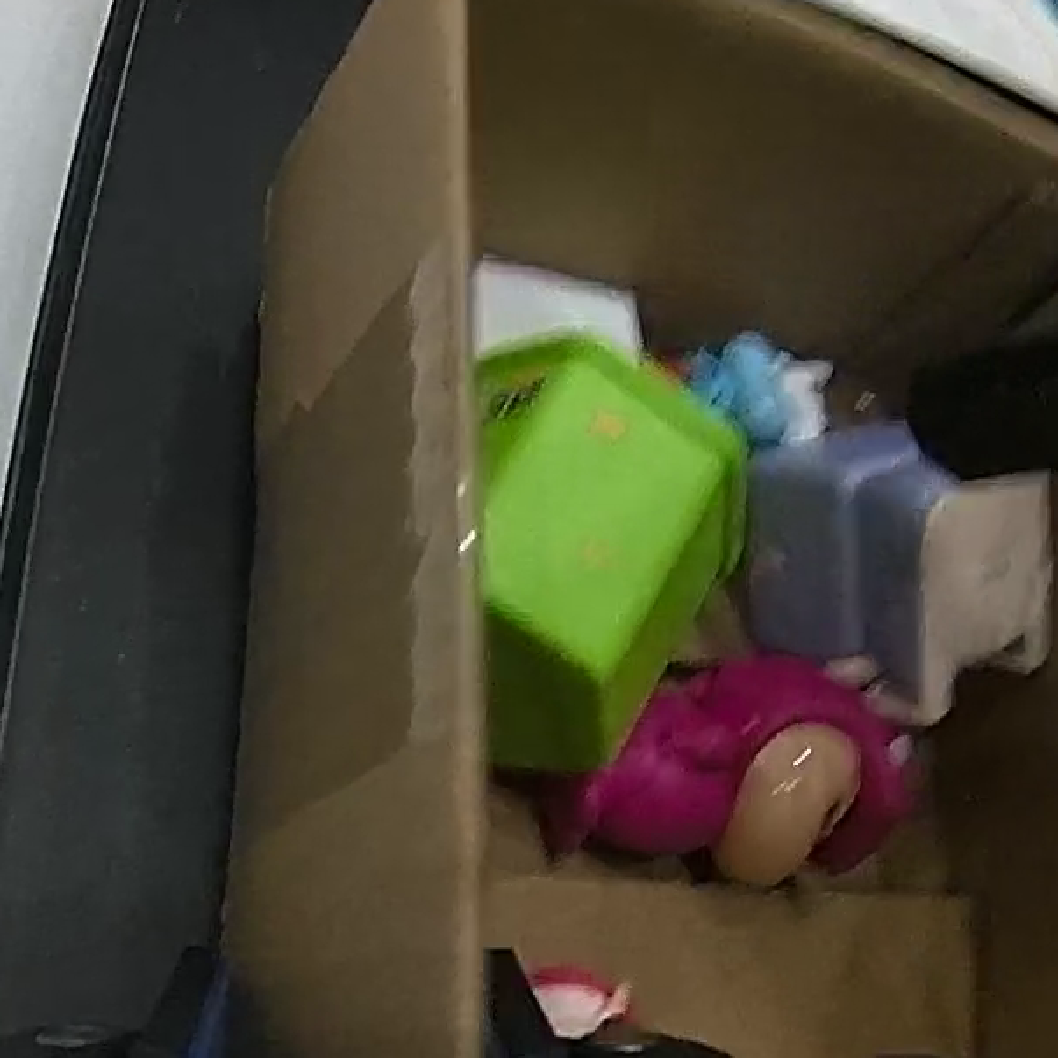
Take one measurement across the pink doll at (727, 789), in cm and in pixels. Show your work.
Real size ≈ 3.7 cm
Edges: (716, 866), (749, 656)
Size in pixels = √((749 - 716)² + (866 - 656)²) = 213 px
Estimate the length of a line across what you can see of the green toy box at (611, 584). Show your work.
Real size ≈ 6.4 cm
Edges: (611, 348), (611, 758)
Size in pixels = 758 - 348 = 410 px
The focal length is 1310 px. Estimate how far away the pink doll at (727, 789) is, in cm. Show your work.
Distance from the camera = focal length × real size / size in pixels = 1310 × 3.7 / 213 = 22.8 cm
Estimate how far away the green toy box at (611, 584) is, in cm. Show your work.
Distance from the camera = focal length × real size / size in pixels = 1310 × 6.4 / 410 = 20.4 cm
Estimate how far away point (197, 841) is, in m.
0.214
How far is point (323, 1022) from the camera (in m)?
0.132
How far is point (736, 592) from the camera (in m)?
0.242
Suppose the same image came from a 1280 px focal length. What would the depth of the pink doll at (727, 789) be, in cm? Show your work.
Distance from the camera = focal length × real size / size in pixels = 1280 × 3.7 / 213 = 22.2 cm
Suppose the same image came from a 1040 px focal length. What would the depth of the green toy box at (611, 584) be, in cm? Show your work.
Distance from the camera = focal length × real size / size in pixels = 1040 × 6.4 / 410 = 16.2 cm
